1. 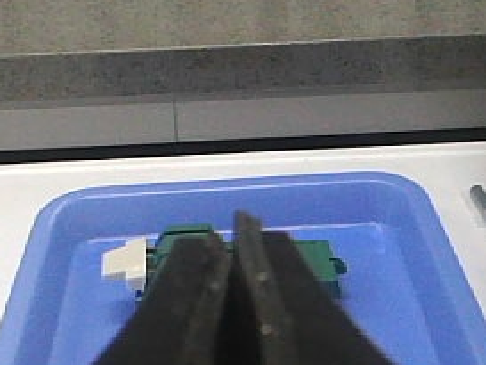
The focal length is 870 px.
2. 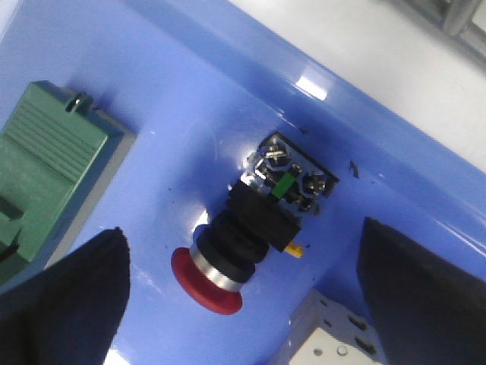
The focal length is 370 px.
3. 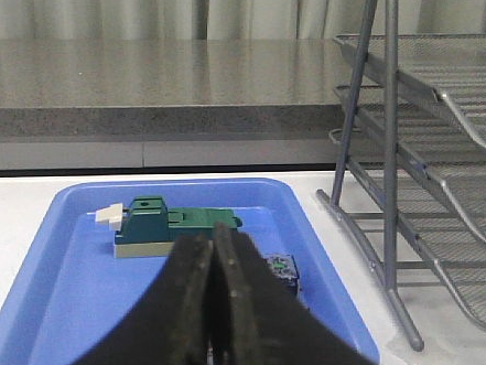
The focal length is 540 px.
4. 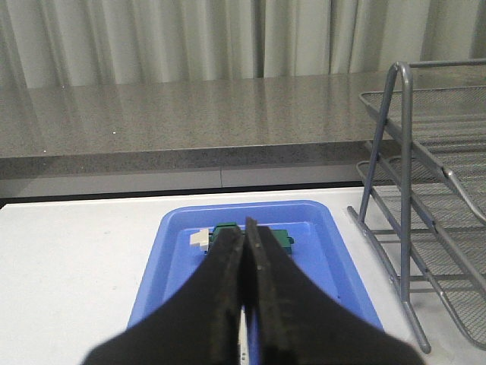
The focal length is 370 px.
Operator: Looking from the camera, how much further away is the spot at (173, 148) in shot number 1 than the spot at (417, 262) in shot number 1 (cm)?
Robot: ~16.8 cm.
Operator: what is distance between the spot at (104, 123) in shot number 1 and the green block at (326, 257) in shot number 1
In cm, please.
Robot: ~25.4 cm.
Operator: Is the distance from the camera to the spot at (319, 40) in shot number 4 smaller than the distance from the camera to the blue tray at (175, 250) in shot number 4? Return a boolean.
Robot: False
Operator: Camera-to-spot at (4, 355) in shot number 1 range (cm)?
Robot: ~47.5 cm.
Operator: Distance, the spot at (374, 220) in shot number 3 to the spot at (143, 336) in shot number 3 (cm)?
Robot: ~55.0 cm.
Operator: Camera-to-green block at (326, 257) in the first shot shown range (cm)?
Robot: ~53.4 cm.
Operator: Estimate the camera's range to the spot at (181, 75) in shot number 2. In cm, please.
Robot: ~18.6 cm.
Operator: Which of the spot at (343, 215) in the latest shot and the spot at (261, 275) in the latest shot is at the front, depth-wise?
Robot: The spot at (261, 275) in the latest shot.
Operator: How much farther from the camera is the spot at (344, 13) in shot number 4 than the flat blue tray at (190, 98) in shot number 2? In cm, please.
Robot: 100.1 cm.
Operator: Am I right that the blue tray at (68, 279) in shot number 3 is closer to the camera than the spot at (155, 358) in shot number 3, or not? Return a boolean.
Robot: False
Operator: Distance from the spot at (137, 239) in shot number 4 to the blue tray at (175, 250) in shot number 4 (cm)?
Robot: ~7.7 cm.
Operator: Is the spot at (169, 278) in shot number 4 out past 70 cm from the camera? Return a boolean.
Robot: False
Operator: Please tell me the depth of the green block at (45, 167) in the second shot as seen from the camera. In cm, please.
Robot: ~16.6 cm.
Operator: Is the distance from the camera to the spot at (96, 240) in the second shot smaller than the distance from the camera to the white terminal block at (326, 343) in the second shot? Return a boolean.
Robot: True
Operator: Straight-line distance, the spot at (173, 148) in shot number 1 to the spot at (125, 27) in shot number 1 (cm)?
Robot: ~10.9 cm.
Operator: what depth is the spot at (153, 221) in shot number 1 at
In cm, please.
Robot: ~60.9 cm.
